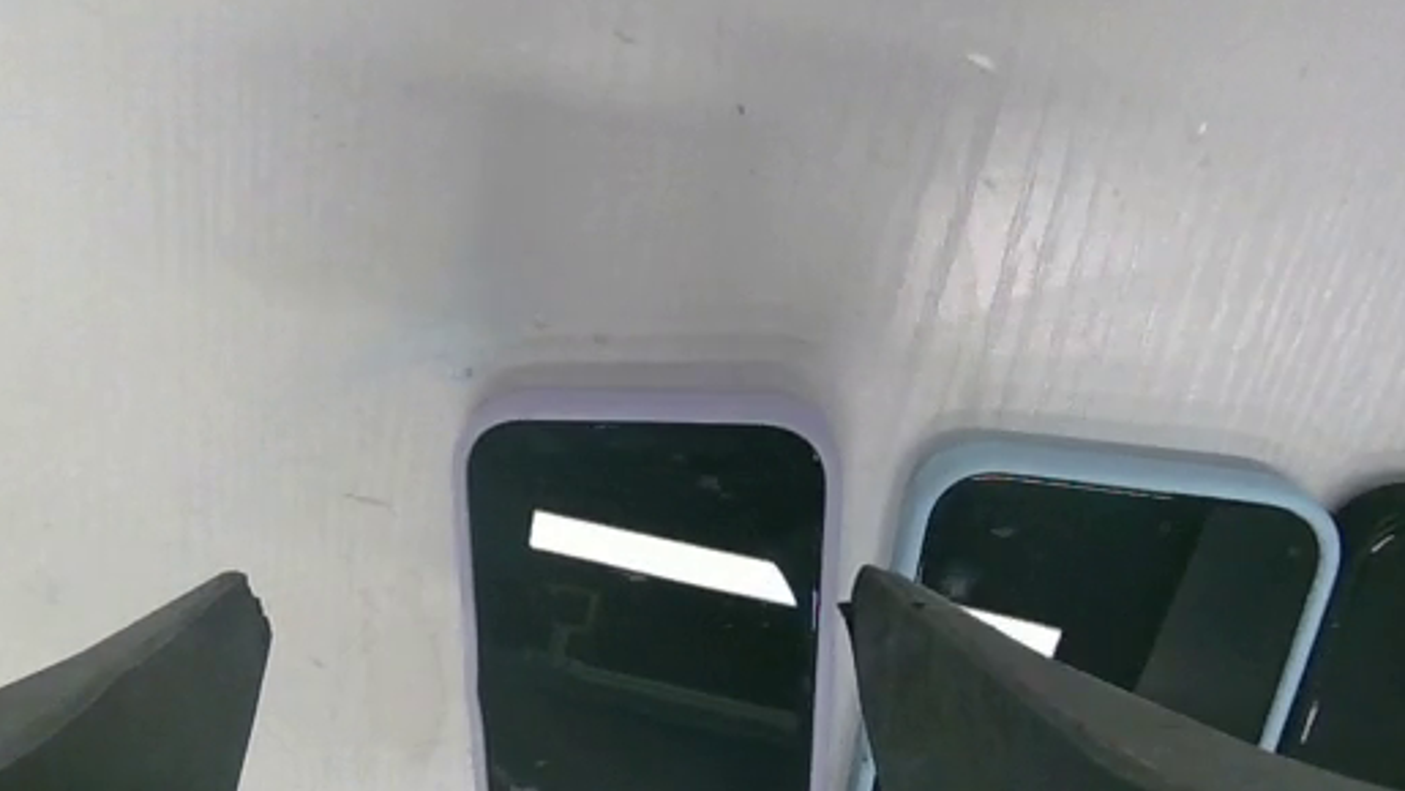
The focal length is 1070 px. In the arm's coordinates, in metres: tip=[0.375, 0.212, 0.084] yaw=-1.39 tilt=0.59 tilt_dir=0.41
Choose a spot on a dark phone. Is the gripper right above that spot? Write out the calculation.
Dark phone: pixel (1368, 699)
Where the gripper would land: (609, 464)
Gap right in the picture: about 0.144 m
Gap up in the picture: about -0.042 m
Picture right, in the arm's axes = (cos(yaw), sin(yaw)) = (cos(-1.39), sin(-1.39)) = (0.180, -0.984)
Picture up, in the arm's axes = (-sin(yaw), cos(yaw)) = (0.984, 0.180)
Move = gap right * picture right + gap up * picture up = 0.144 * (0.180, -0.984) + (-0.042) * (0.984, 0.180) = (-0.015, -0.149) m
Goal = tip + move = (0.375, 0.212) + (-0.015, -0.149) = (0.360, 0.063) m
Distance to move = sqrt((-0.015)^2 + (-0.149)^2) = 0.150 m
Lined up (within 0.02 m)? 0.150 >= 0.02, so no
